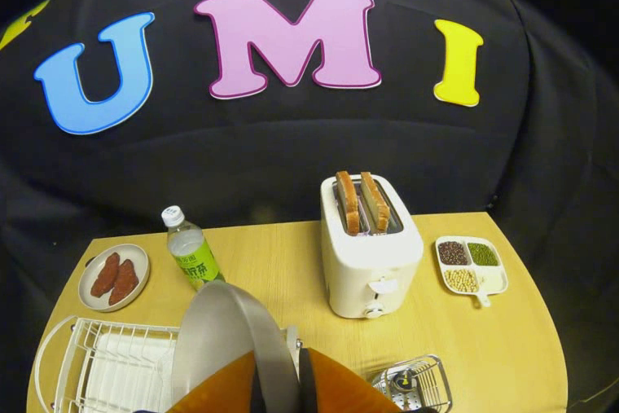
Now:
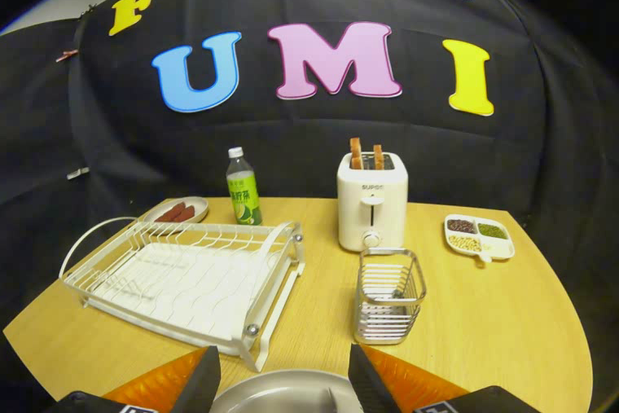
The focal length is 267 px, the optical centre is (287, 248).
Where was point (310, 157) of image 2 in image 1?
[264, 172]
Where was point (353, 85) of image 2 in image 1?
[319, 74]
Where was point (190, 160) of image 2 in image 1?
[108, 188]
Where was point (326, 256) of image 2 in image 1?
[319, 324]
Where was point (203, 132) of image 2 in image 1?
[117, 154]
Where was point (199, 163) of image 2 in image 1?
[120, 189]
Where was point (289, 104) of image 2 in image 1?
[229, 105]
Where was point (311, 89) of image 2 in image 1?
[260, 81]
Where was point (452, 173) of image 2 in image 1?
[429, 173]
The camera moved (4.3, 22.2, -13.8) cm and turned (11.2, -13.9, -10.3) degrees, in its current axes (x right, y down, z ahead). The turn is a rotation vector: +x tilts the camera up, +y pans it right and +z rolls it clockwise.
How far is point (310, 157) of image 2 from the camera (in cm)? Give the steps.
Same point in image 1: (264, 172)
Lens distortion: too large to triangulate
Estimated depth ≈ 71.7 cm
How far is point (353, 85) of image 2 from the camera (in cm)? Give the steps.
Same point in image 1: (319, 74)
Lens distortion: too large to triangulate
Estimated depth ≈ 55.6 cm
